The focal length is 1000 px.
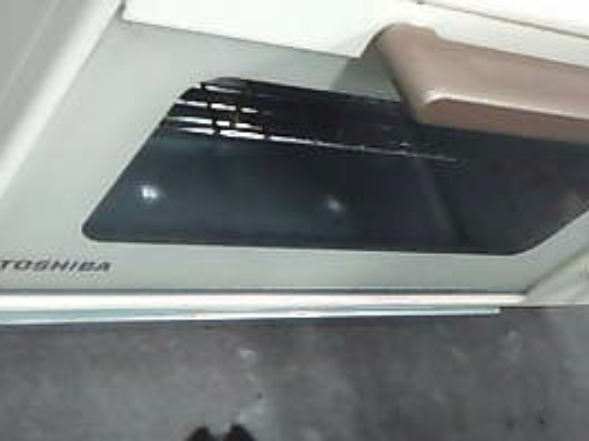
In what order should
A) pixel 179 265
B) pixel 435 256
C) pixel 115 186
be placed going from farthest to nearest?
pixel 435 256 > pixel 179 265 > pixel 115 186

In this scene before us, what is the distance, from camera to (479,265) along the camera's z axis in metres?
0.459

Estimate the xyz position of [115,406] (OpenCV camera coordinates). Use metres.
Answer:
(-0.069, 0.072, 0.381)

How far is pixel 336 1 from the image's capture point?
0.833 feet

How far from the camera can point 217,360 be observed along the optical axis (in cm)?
42.2

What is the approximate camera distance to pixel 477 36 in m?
0.286

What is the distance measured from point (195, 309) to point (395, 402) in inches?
4.77

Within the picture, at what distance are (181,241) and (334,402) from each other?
5.17 inches

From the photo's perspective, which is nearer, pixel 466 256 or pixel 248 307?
pixel 248 307

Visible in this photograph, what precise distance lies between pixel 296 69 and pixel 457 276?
0.210 meters

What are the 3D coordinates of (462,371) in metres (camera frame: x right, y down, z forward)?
(0.083, 0.075, 0.504)

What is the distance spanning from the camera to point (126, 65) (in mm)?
253

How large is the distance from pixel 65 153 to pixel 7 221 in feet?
0.125

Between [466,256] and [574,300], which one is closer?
[466,256]

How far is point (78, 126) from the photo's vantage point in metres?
0.270

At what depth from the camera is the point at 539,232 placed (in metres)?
0.455

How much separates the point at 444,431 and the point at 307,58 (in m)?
0.254

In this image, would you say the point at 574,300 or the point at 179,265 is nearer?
the point at 179,265

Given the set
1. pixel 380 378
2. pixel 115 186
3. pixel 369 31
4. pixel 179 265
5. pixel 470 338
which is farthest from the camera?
pixel 470 338

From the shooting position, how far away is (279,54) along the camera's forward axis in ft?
0.877

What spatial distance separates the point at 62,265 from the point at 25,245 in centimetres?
2.2

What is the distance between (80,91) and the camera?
257mm

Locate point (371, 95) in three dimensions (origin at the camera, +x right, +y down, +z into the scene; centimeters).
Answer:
(2.3, -3.7, 30.2)
